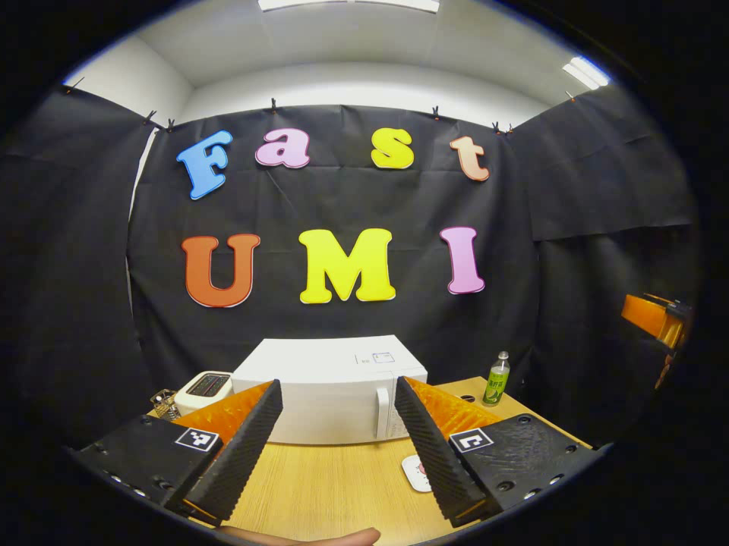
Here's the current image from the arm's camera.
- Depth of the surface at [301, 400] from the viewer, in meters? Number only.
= 0.401
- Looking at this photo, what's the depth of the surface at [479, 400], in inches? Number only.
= 23.8
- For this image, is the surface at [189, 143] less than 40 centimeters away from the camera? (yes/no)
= No.
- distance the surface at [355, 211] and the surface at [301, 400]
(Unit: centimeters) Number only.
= 72.0
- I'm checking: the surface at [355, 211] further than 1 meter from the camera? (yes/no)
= No.
